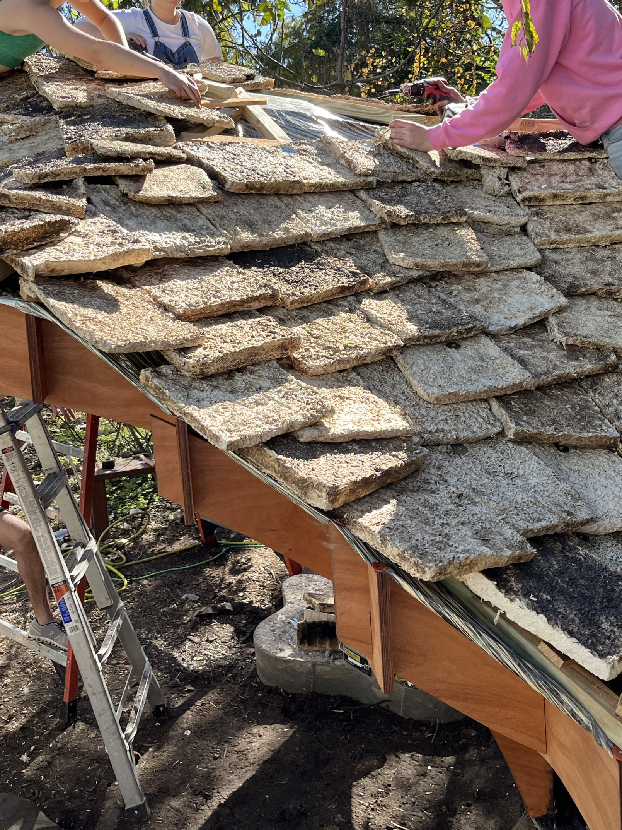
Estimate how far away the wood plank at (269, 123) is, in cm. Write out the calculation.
Opposite edges: (252, 105), (283, 143)
Real span ≈ 18.4 cm
Span in pixels = √((283 − 252)² + (143 − 105)²) = 49 px
Focal length ≈ 850 px
Depth = focal length × real span / span in pixels = 850 × 18.4 / 49 = 319.2 cm
